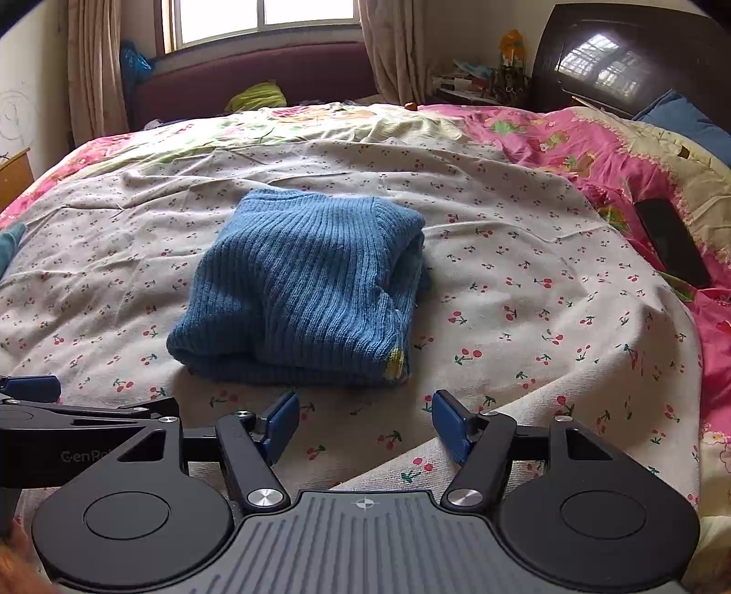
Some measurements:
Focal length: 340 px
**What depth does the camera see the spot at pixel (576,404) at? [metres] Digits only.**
0.147

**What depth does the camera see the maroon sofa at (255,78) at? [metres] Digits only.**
1.656

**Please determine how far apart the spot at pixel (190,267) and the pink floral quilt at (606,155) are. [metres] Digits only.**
0.672

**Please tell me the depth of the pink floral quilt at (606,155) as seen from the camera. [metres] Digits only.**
0.454

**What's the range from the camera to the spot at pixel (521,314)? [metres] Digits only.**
0.249

